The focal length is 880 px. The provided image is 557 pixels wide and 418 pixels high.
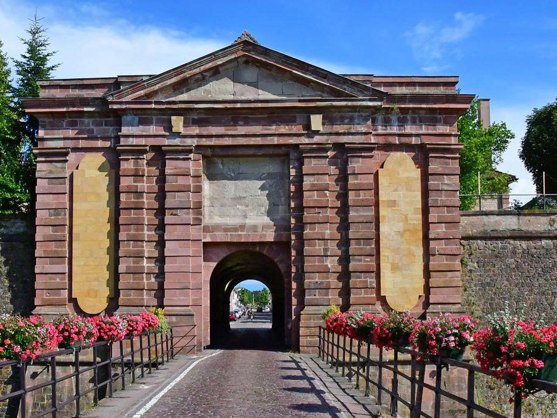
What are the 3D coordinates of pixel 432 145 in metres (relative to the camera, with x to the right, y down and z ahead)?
(4.45, -1.83, 25.76)

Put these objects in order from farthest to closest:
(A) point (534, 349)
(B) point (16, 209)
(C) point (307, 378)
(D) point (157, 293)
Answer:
(B) point (16, 209)
(D) point (157, 293)
(C) point (307, 378)
(A) point (534, 349)

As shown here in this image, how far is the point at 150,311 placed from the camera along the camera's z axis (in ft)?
81.5

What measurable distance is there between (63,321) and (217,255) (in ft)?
32.1

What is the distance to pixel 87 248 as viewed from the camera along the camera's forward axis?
25.4 m

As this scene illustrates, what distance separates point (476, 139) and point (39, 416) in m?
39.4

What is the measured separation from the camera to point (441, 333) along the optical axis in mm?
12350

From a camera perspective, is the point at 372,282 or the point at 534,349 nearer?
the point at 534,349

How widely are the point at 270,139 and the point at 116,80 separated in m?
4.80

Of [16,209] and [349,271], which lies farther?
[16,209]

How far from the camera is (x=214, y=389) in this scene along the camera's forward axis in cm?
1485

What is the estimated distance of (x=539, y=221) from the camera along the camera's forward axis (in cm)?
2774

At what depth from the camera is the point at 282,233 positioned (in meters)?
25.6

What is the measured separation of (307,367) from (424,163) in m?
8.71

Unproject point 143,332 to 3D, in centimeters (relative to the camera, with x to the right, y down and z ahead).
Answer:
(-301, 275, 1960)

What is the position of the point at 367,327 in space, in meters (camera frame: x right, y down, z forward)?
(1.75, 2.33, 17.47)

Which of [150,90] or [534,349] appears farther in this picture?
[150,90]

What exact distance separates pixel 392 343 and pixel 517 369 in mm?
6788

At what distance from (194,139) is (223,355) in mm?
6271

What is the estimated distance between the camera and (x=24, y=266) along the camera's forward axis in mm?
26804

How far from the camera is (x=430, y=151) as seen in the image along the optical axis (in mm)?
25821

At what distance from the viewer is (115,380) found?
14.5 meters

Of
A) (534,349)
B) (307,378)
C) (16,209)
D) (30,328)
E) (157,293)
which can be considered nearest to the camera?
(534,349)
